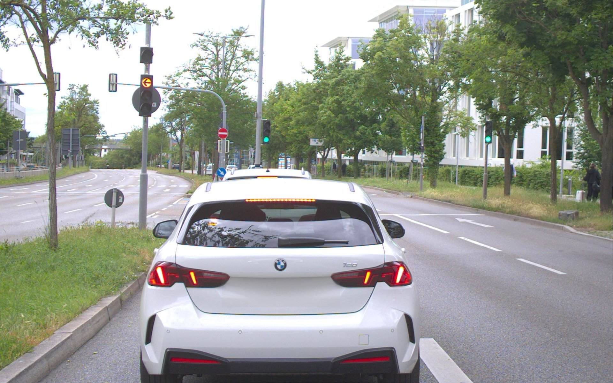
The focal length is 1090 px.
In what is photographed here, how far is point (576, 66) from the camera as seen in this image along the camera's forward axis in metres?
34.2

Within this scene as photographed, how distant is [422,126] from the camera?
6762 centimetres

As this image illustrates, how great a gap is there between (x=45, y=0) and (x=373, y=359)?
34.2 ft

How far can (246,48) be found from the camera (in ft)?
258

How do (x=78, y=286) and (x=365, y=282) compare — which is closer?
(x=365, y=282)

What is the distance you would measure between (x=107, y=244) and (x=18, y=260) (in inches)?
114

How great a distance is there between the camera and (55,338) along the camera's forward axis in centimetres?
906

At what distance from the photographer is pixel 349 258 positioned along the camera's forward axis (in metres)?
6.49

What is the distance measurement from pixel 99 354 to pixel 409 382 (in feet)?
11.4

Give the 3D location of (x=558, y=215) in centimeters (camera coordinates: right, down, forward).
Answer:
(754, 83, 3248)

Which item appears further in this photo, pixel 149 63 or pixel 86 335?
pixel 149 63

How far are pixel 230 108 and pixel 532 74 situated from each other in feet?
93.8

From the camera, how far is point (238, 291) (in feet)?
21.4

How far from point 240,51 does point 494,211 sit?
42.6 meters

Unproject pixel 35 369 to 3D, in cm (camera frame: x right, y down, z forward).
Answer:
(-189, 128, 772)

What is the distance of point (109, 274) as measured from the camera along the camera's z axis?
43.2ft

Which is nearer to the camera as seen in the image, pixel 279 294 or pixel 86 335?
pixel 279 294

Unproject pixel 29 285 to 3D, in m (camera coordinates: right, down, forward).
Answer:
(-3.09, 1.09, 12.28)

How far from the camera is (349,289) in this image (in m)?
6.52

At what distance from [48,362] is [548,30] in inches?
1044

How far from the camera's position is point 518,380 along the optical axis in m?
8.15

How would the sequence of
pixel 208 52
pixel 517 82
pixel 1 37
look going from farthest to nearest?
pixel 208 52, pixel 517 82, pixel 1 37

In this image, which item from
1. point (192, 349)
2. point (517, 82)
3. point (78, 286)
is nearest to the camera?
point (192, 349)
